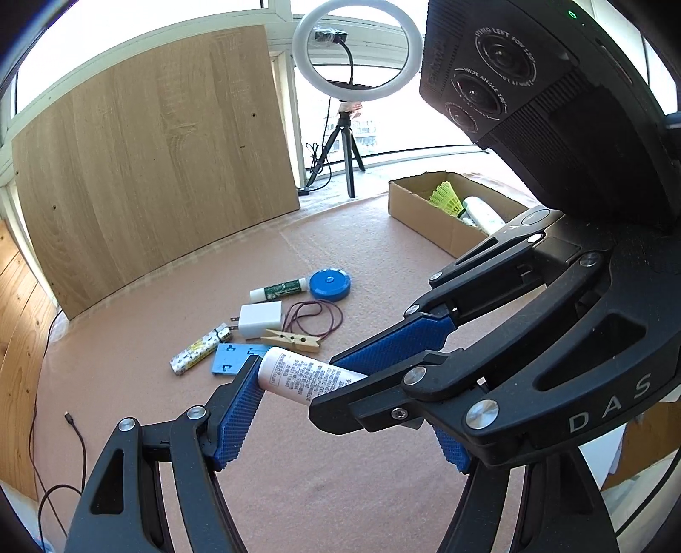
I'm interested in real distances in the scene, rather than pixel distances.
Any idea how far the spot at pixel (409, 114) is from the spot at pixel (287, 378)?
It's about 89.6 cm.

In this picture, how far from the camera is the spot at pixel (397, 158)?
Maybe 73.1 cm.

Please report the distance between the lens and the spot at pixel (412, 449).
Approximately 17.8 cm.

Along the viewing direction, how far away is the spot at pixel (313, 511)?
About 14.4 cm.

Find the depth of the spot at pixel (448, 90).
The depth is 7.1 cm.

